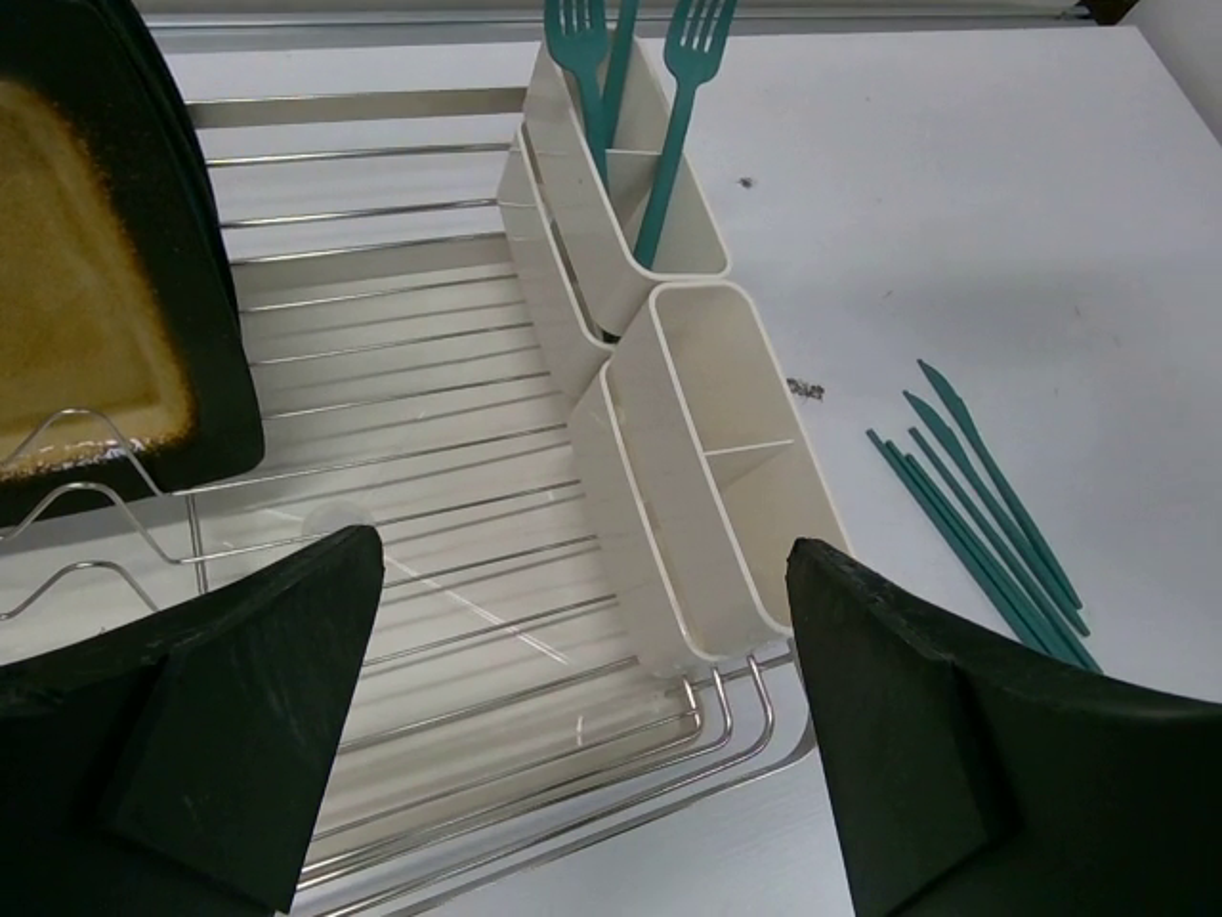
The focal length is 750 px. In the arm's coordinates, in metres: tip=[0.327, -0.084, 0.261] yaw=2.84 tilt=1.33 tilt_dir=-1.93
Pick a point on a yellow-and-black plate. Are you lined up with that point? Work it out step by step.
Yellow-and-black plate: pixel (77, 287)
Where the gripper would land, going straight down: (483, 701)
Gap right in the picture ≈ -0.149 m
Gap up in the picture ≈ 0.103 m
Picture right, in the arm's axes = (cos(yaw), sin(yaw)) = (cos(2.84), sin(2.84)) = (-0.955, 0.297)
Picture up, in the arm's axes = (-sin(yaw), cos(yaw)) = (-0.297, -0.955)
Move = gap right · picture right + gap up · picture up = -0.149 · (-0.955, 0.297) + 0.103 · (-0.297, -0.955) = (0.112, -0.143) m
New position = tip + move = (0.327, -0.084) + (0.112, -0.143) = (0.439, -0.227) m
Distance to move = √(0.112² + (-0.143)²) = 0.182 m
Lined up (within 0.02 m)? 0.182 ≥ 0.02, so no
